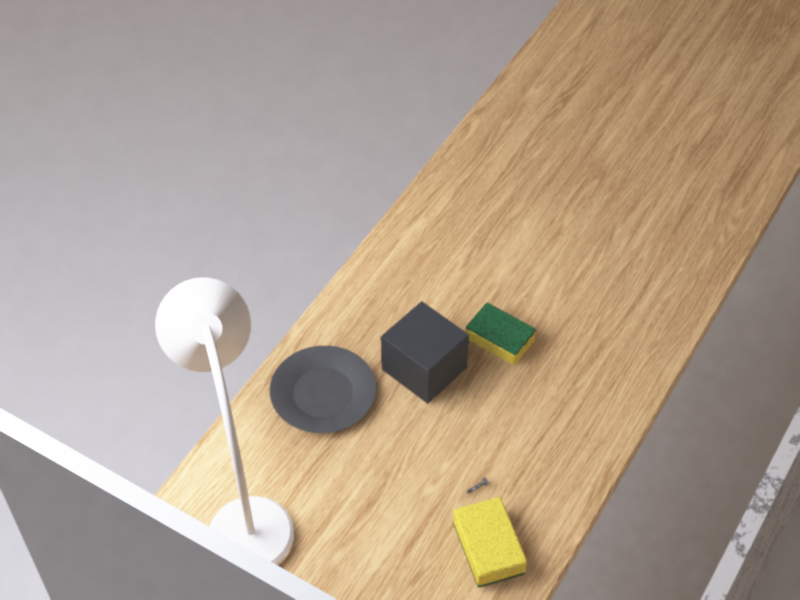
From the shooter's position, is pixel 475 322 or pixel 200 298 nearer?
pixel 200 298

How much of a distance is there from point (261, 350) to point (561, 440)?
1.293 m

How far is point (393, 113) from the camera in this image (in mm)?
3611

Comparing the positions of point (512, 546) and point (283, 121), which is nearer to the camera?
point (512, 546)

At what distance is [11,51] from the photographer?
3.766 m

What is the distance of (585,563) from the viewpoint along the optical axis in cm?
279.5

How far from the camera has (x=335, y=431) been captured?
1.958 m

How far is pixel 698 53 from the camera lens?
2476mm

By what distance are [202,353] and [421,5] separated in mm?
2290

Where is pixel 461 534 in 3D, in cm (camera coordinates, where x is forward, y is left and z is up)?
(184.1, -8.3, -31.6)

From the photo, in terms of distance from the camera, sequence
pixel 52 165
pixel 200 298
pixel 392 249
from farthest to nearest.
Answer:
pixel 52 165
pixel 392 249
pixel 200 298

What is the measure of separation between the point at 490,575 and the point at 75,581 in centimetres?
53.2

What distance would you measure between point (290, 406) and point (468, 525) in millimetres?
329

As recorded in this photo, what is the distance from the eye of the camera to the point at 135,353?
312.7 centimetres

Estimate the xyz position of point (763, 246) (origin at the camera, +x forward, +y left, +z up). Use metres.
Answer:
(3.322, -0.883, 0.130)

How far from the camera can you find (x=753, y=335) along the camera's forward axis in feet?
10.351

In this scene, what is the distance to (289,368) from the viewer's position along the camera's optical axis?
2030 mm
